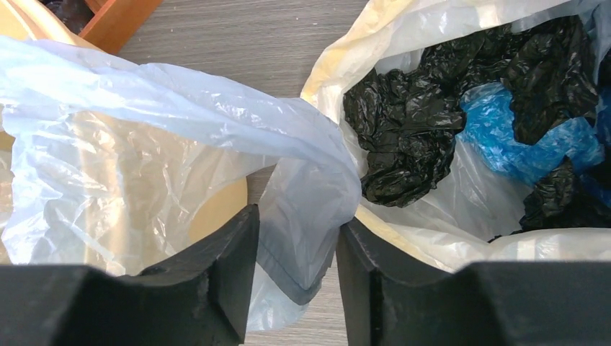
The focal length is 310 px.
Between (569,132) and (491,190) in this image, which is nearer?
(569,132)

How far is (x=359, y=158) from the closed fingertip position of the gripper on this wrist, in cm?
19.4

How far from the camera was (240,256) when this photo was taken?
0.362ft

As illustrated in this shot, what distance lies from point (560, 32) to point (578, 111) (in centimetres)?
5.5

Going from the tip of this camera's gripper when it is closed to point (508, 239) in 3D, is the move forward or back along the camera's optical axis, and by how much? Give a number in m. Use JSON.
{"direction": "forward", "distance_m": 0.074}

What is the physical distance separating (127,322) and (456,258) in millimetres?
253

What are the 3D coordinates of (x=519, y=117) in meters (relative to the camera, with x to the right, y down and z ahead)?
(0.170, -0.046, 0.240)

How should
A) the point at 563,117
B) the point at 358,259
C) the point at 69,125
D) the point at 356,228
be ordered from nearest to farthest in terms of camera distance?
1. the point at 358,259
2. the point at 356,228
3. the point at 69,125
4. the point at 563,117

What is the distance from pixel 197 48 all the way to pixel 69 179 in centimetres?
27.5

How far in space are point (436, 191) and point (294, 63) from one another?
20.8 cm

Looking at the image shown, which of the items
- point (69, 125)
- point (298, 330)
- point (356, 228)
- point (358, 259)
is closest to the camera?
point (358, 259)

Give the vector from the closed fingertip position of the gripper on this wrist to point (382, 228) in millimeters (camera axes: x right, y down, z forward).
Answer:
(78, 29, 138)

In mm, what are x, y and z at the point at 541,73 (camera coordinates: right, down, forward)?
(170, -73, 218)

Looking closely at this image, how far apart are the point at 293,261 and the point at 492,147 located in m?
0.26

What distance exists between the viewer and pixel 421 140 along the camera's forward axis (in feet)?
0.89

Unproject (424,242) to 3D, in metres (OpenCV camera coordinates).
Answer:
(0.105, 0.057, 0.267)

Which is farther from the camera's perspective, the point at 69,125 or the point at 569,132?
the point at 569,132

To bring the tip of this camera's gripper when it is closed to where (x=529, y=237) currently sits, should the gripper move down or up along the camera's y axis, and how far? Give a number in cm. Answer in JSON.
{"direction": "down", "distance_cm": 2.3}

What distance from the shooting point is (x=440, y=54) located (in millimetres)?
274

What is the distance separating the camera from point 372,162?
31.3cm

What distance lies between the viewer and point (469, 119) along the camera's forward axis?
0.965 feet

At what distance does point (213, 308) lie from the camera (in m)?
0.08

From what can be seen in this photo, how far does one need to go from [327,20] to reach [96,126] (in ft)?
0.94

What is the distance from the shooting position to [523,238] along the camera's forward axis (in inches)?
8.39

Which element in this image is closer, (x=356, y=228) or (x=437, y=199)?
(x=356, y=228)

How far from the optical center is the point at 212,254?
3.48 inches

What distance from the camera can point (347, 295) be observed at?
0.383 ft
